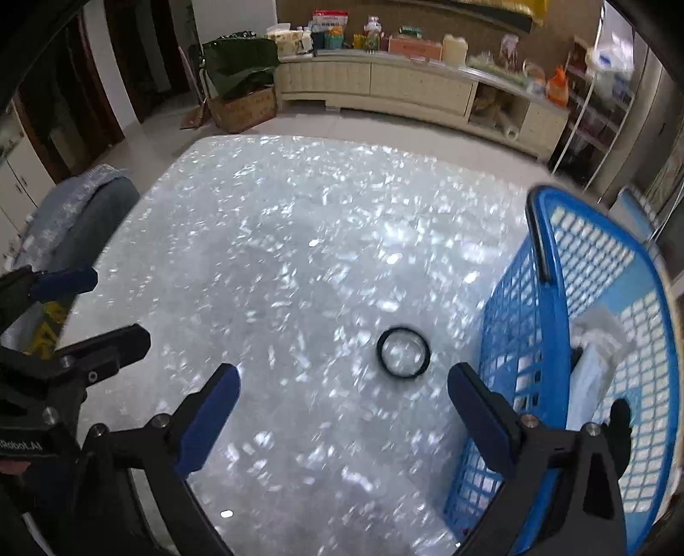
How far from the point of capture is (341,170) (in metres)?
0.33

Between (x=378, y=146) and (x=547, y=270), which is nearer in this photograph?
(x=547, y=270)

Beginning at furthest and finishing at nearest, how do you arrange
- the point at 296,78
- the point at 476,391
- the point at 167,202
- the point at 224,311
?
1. the point at 296,78
2. the point at 167,202
3. the point at 224,311
4. the point at 476,391

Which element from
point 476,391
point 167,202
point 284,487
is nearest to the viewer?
point 476,391

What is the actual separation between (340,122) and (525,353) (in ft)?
4.82

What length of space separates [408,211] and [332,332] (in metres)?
0.17

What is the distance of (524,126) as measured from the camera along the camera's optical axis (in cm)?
99.1

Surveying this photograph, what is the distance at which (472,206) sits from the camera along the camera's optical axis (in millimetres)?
300

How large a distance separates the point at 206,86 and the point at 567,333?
1985 millimetres

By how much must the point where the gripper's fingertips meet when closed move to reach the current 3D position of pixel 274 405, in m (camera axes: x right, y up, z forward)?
(-0.058, -0.056, 0.064)

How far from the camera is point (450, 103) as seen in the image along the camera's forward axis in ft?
3.47

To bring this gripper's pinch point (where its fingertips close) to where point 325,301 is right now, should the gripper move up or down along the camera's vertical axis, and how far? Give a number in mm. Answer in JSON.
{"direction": "up", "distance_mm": 27}

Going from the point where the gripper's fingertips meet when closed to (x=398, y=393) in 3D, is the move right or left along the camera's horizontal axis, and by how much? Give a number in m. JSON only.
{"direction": "right", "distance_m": 0.043}

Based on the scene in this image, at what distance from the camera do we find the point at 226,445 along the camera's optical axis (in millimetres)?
175

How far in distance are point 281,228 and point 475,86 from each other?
54.75 inches

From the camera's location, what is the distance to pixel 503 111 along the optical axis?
3.745ft

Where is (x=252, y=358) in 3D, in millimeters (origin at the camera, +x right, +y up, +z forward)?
(-79, -58, 213)

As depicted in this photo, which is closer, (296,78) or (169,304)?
(169,304)

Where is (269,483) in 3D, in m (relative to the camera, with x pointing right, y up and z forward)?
(-0.059, -0.153, 0.161)

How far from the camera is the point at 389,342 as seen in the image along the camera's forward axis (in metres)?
0.22

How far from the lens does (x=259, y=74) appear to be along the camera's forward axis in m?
1.03

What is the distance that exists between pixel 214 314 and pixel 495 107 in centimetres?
180.5

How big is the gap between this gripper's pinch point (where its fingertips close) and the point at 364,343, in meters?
0.09

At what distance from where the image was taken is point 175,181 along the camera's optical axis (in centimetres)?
34.4

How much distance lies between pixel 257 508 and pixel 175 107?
3.08m

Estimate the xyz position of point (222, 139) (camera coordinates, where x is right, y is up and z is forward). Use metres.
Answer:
(-0.230, 0.288, 0.399)
